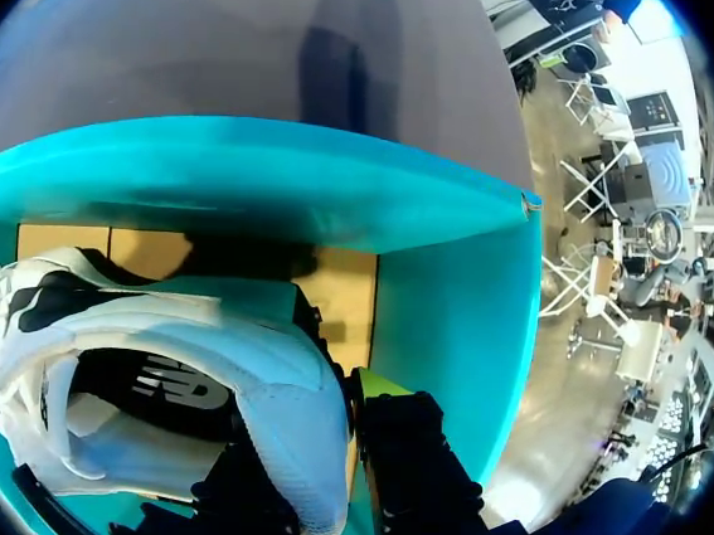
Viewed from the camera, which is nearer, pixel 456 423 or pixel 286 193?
pixel 286 193

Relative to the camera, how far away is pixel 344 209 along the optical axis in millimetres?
99

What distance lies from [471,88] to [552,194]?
6.349ft

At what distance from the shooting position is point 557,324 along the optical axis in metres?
1.680

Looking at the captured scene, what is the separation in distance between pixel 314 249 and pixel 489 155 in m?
0.228

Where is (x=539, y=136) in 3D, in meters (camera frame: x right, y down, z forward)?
(1.477, -1.028, 1.564)

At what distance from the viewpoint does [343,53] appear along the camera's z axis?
0.649 ft

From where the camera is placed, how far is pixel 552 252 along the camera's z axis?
1.579 metres

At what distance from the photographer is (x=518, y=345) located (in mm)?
84

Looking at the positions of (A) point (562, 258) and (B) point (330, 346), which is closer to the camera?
(B) point (330, 346)

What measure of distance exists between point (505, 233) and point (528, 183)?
0.276 m

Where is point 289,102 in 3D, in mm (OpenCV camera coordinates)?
(-54, -136, 184)

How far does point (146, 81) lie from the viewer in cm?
13.5

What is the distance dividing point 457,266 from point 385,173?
7.4 centimetres

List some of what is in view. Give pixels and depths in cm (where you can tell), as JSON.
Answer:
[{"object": "box wall", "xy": [446, 311], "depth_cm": 12.8}, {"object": "shoe", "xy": [175, 387]}]

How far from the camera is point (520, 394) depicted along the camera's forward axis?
0.270ft

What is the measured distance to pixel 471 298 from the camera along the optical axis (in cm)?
11.2

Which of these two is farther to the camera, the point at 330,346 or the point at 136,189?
the point at 330,346
